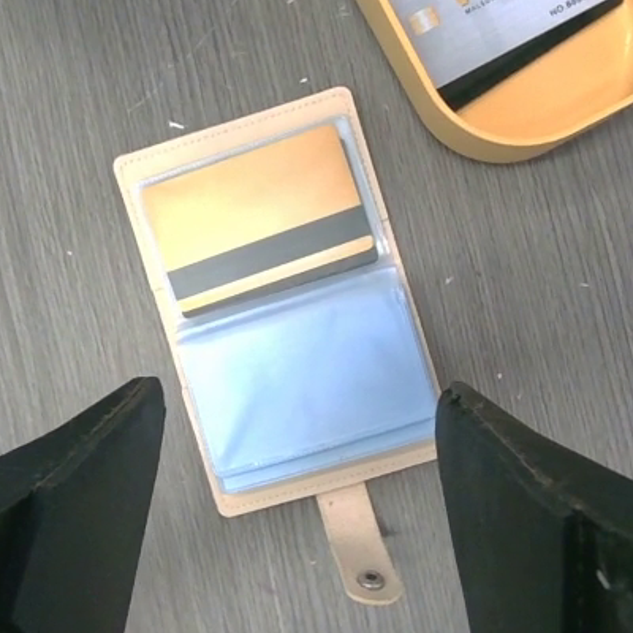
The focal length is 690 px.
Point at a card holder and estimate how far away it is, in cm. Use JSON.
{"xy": [253, 200], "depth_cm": 28.2}
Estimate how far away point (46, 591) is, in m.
0.085
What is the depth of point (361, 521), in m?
0.282
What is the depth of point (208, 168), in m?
0.283
